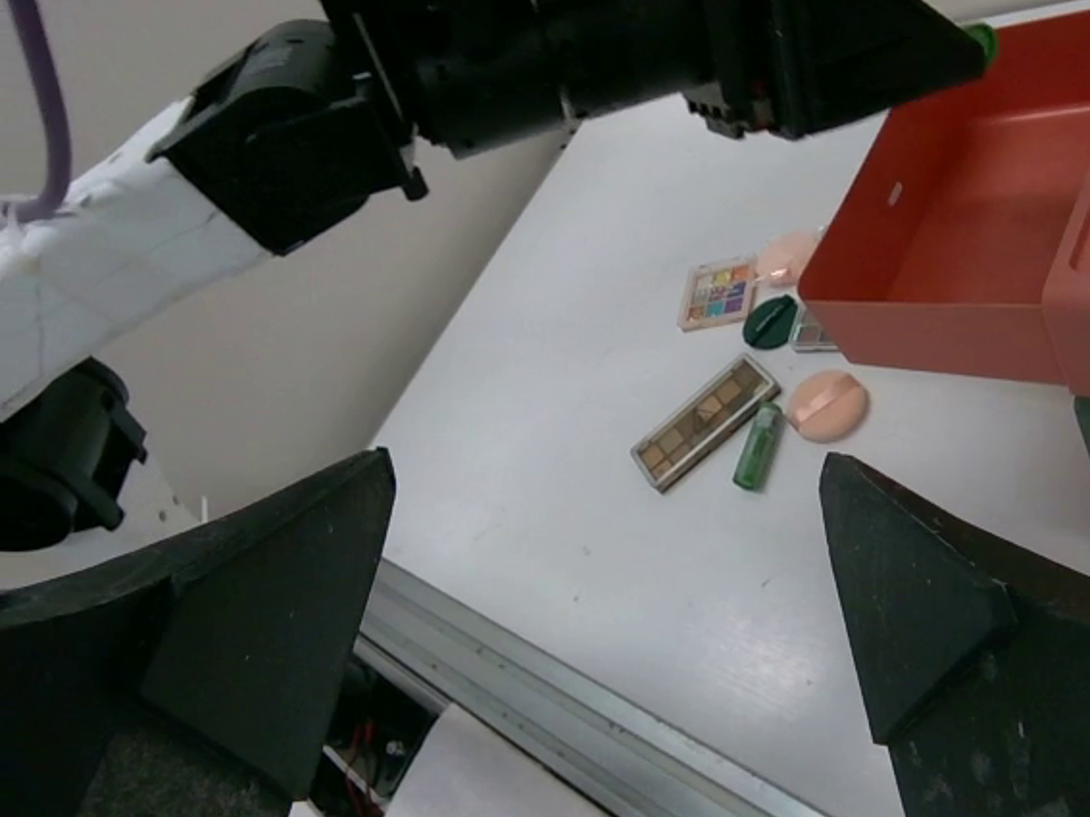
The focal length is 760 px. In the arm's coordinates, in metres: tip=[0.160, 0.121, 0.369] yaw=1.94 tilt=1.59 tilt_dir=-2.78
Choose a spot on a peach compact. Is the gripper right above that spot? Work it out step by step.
Peach compact: pixel (829, 404)
Where the gripper would land: (1009, 809)
Gap right in the image ≈ -0.042 m
Gap up in the image ≈ 0.267 m
Image right, in the arm's axes = (cos(yaw), sin(yaw)) = (cos(1.94), sin(1.94)) = (-0.361, 0.933)
Image up, in the arm's axes = (-sin(yaw), cos(yaw)) = (-0.933, -0.361)
Move = gap right × image right + gap up × image up = -0.042 × (-0.361, 0.933) + 0.267 × (-0.933, -0.361) = (-0.234, -0.136) m
Goal = tip + move = (0.160, 0.121) + (-0.234, -0.136) = (-0.074, -0.015) m
Distance to move = √((-0.234)² + (-0.136)²) = 0.271 m
Lined up (within 0.02 m)? 0.271 ≥ 0.02, so no
